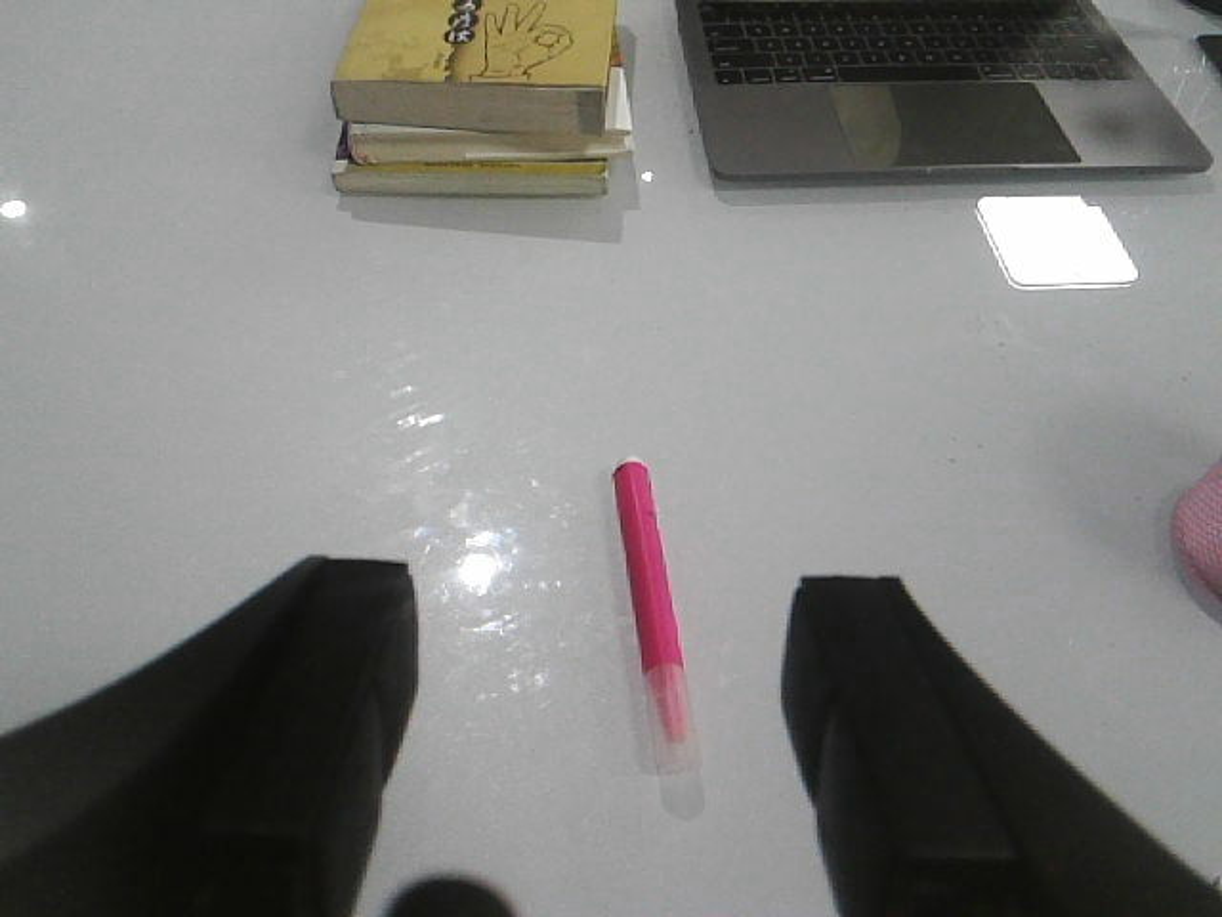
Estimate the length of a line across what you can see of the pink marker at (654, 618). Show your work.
True size ≈ 12.8 cm
Edges: (628, 459), (680, 770)
Apparent size = √((680 − 628)² + (770 − 459)²) = 315 px
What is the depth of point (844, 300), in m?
0.491
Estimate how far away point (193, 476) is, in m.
0.407
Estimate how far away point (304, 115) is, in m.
0.577
